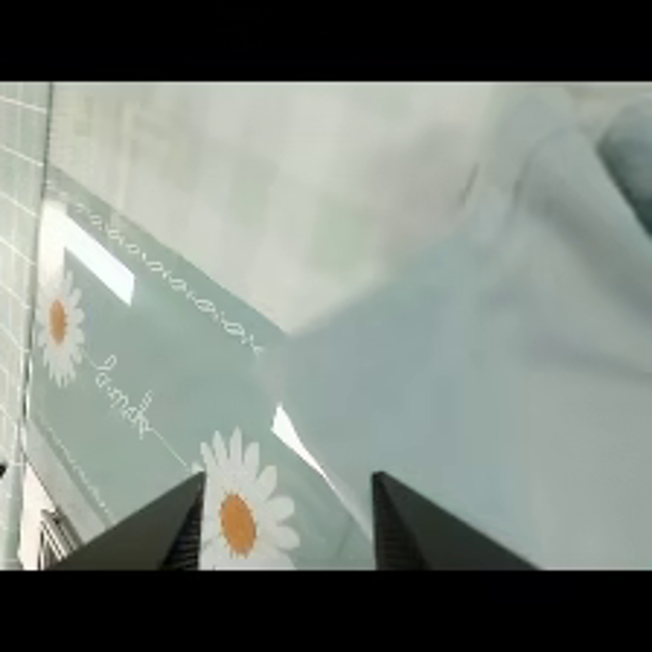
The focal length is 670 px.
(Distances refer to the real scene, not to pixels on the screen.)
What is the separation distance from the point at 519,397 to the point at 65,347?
0.492 m

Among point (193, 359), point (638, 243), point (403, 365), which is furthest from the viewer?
point (193, 359)

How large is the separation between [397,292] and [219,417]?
0.568 ft

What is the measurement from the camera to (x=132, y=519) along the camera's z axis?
0.157 metres

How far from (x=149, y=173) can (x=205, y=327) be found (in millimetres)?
127

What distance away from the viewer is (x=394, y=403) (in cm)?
30.3

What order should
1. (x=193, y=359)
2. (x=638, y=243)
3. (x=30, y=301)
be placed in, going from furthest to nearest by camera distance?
(x=30, y=301)
(x=193, y=359)
(x=638, y=243)

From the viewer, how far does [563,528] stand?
24.4 centimetres

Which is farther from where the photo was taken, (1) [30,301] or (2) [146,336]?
(1) [30,301]

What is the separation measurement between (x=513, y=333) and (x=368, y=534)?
0.423ft

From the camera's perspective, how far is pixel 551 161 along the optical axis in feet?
0.766

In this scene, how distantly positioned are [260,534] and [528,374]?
212mm

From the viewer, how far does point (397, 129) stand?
0.288 meters

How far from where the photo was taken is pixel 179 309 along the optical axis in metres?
0.457

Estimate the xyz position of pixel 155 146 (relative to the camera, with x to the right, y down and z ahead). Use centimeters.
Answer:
(-8.8, -15.0, 46.3)

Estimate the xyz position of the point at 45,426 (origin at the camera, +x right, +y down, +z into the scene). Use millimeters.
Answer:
(-254, 69, 712)

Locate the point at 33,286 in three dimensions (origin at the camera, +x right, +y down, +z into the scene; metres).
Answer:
(-0.261, -0.079, 0.699)

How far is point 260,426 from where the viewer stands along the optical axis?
0.392 metres

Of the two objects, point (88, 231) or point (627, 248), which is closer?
point (627, 248)

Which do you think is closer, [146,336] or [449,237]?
[449,237]

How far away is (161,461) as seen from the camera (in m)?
0.501

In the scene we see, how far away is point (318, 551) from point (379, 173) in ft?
0.649

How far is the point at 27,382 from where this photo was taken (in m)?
0.746
